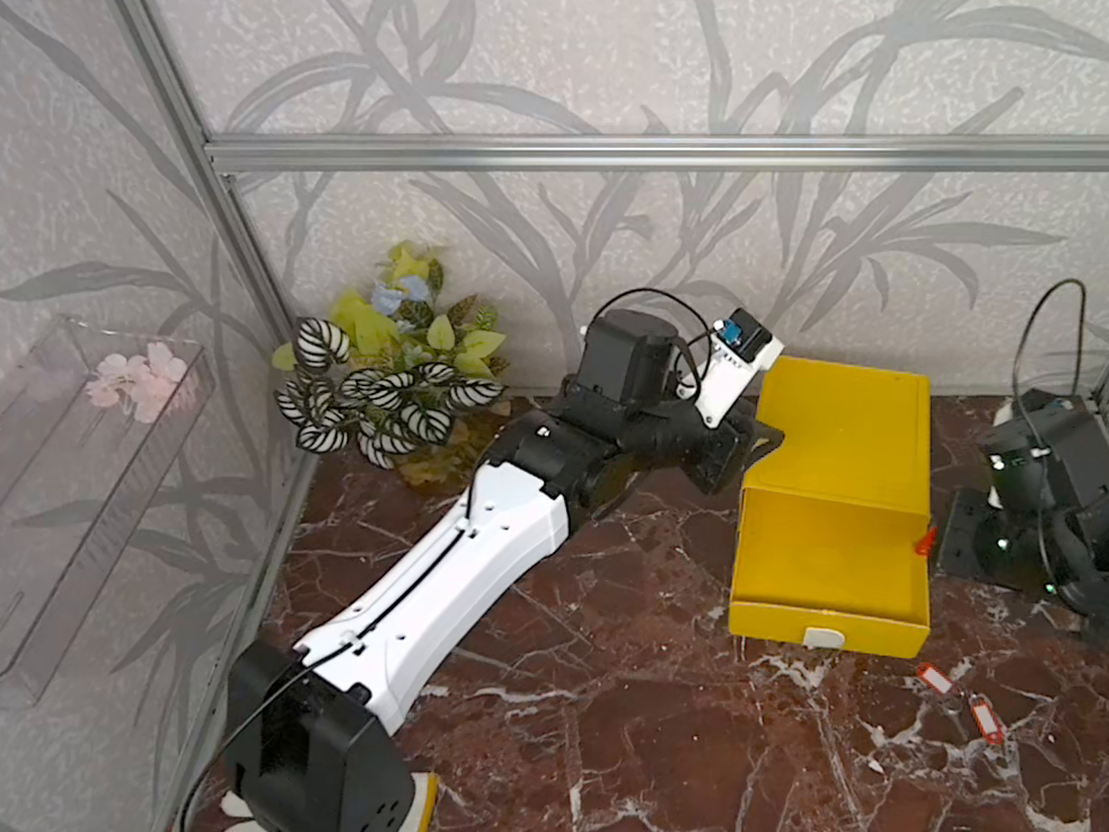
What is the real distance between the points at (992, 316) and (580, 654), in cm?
73.6
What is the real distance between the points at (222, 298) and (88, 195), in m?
0.24
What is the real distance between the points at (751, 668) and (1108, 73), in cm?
77.2
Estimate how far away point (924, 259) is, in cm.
110.7
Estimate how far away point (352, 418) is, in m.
0.92
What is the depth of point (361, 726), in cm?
43.4
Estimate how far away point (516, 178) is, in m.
1.01
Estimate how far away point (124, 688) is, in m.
0.86
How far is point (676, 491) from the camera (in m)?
1.11
